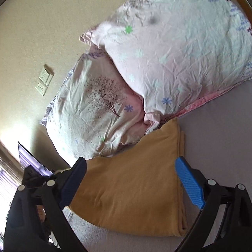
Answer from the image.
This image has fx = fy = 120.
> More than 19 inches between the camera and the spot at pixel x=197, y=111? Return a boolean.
false
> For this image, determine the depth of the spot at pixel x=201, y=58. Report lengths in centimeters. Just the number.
17.0
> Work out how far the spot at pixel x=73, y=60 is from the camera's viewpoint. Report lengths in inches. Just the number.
15.5
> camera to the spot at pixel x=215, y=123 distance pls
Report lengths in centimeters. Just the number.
19.6
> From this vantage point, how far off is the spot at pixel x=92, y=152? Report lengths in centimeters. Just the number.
41.3
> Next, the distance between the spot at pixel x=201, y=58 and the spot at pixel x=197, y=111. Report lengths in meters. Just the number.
0.136
